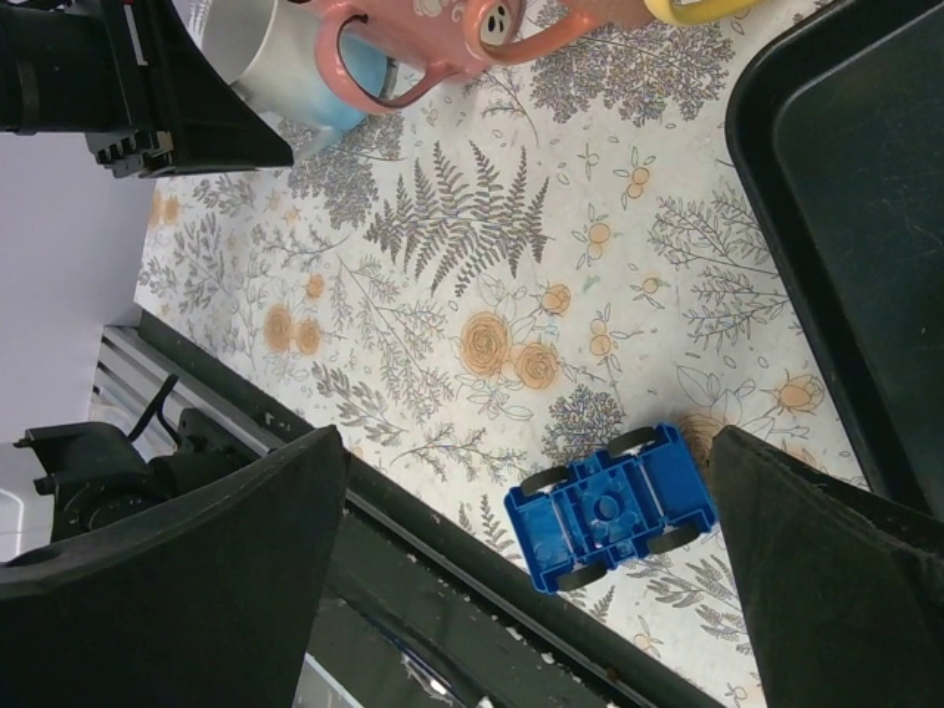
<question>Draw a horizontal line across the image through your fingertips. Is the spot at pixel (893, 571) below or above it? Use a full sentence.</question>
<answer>The spot at pixel (893, 571) appears below the fingertips in the image.</answer>
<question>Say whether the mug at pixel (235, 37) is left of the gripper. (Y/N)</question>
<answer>Y.</answer>
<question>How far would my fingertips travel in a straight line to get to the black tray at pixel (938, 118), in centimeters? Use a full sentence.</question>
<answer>Right now, the black tray at pixel (938, 118) is 23.2 centimeters from the gripper tips.</answer>
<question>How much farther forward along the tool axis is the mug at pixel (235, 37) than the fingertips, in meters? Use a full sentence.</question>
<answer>The gripper's remaining advance to be level with the mug at pixel (235, 37) is 0.337 meters.</answer>
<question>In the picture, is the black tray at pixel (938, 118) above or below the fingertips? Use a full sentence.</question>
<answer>In the picture, the black tray at pixel (938, 118) is above the fingertips.</answer>
